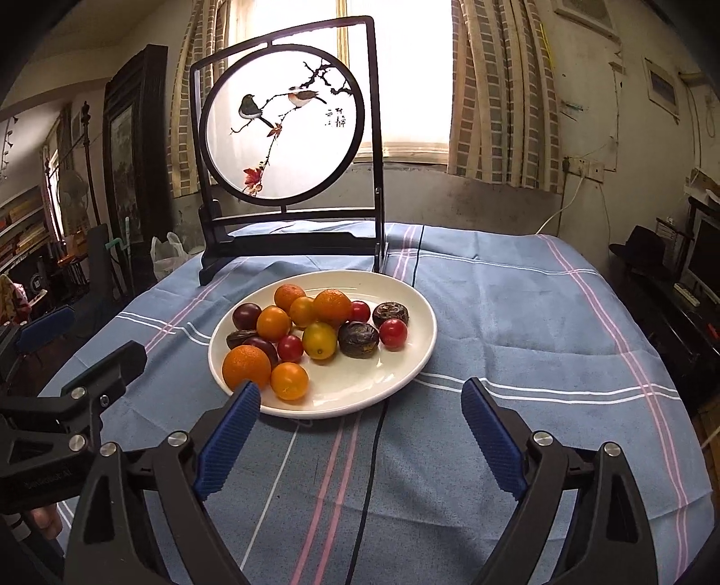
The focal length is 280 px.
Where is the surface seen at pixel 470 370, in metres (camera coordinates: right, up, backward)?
(0.114, -0.068, -0.271)

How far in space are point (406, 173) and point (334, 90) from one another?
0.728m

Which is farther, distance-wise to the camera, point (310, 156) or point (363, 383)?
point (310, 156)

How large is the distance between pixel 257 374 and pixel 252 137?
1.296 ft

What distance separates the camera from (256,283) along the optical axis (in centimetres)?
44.6

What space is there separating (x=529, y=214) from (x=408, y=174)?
1.710ft

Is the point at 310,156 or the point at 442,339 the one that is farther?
the point at 310,156

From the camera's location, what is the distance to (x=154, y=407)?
0.747ft

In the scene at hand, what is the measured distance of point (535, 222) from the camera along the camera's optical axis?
932 millimetres

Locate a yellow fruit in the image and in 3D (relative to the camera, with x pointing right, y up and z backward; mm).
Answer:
(320, 341), at (-41, -35, -271)

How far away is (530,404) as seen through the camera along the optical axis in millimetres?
222

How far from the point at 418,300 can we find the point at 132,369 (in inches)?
11.60

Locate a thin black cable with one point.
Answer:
(374,455)

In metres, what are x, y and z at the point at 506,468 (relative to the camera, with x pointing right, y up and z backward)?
(0.044, -0.049, -0.064)

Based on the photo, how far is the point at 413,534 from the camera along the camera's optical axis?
0.140 meters

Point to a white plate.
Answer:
(396, 374)

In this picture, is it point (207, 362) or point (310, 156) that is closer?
point (207, 362)

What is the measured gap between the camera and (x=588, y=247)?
2.885ft

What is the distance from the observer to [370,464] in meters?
0.191

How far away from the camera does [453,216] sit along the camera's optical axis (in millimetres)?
1050
